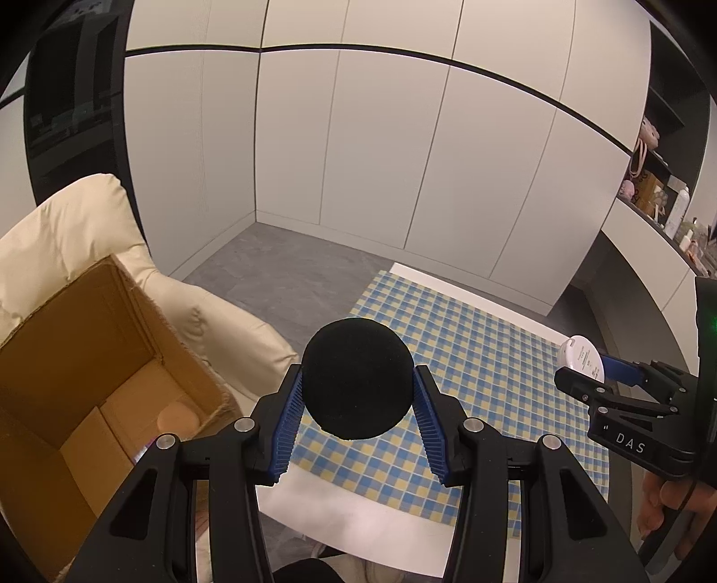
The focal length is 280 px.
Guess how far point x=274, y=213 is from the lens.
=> 58.4 in.
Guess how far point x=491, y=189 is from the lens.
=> 40.3 in.
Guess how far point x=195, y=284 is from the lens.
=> 43.9 in.
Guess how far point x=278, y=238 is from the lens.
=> 57.0 in.
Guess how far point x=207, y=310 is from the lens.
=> 13.6 in.
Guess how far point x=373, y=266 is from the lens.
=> 54.3 in.
